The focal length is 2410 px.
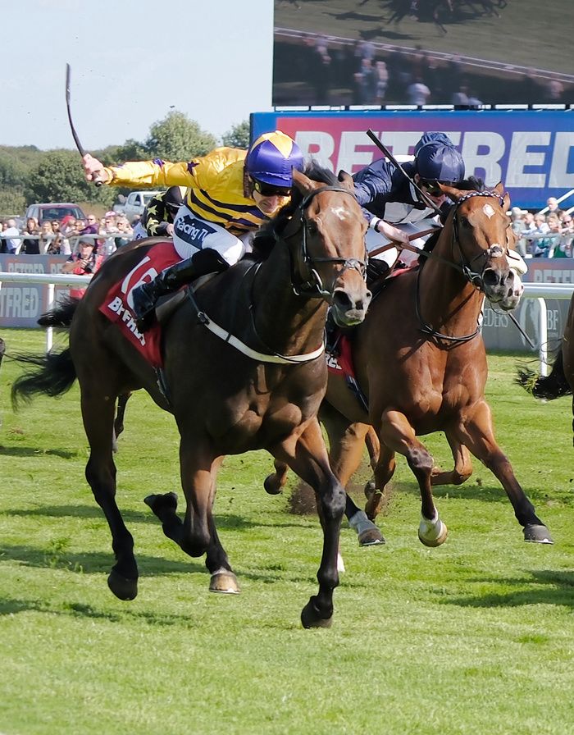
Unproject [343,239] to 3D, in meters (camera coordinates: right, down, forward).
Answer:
(0.20, -0.45, 8.47)

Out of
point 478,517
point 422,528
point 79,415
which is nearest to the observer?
point 422,528

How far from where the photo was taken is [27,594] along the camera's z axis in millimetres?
10695

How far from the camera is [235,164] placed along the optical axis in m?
11.1

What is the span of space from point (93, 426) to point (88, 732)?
512 cm

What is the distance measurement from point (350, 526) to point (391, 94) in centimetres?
3962

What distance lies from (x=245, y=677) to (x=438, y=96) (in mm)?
44567

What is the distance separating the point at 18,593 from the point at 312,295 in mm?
2618

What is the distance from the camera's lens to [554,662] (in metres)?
8.98

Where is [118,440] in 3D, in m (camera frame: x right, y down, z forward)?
(-1.44, 0.63, 20.62)

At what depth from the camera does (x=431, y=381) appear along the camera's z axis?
11.9m

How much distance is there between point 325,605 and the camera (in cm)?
963

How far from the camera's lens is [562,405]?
24562mm

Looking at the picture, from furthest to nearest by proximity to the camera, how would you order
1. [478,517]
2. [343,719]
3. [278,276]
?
[478,517] > [278,276] > [343,719]

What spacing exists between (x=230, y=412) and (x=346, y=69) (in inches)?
1750

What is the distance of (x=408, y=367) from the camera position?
39.4ft

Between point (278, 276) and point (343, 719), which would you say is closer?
point (343, 719)

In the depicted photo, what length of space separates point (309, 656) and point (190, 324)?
1.82 metres

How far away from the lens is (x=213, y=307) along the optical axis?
9.99 metres

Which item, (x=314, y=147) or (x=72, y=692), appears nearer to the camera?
(x=72, y=692)

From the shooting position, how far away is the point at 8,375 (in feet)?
91.6

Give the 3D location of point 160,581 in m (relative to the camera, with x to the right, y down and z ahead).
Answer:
(-0.61, 1.02, 11.55)
